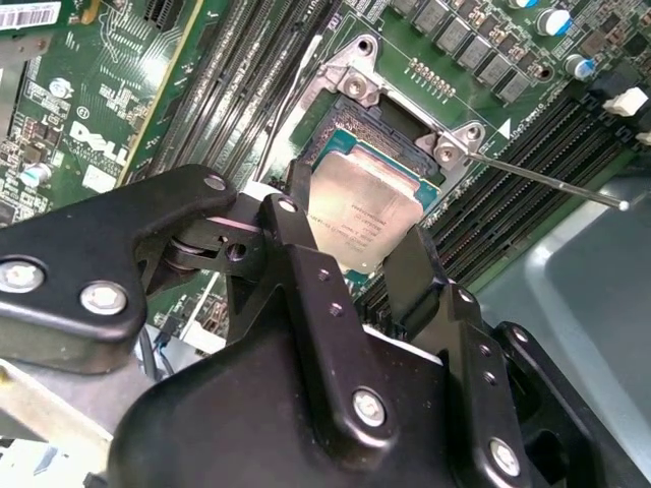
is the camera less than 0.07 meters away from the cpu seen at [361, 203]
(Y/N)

N.

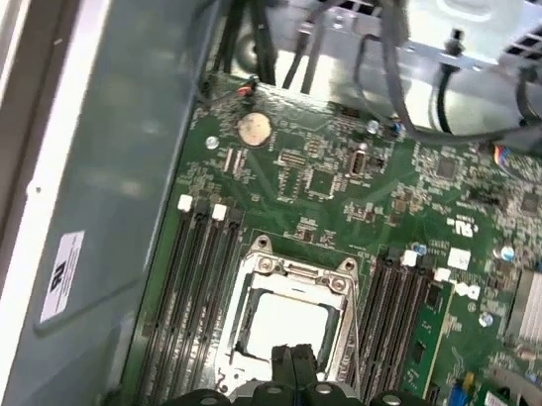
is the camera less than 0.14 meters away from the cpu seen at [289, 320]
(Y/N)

N.

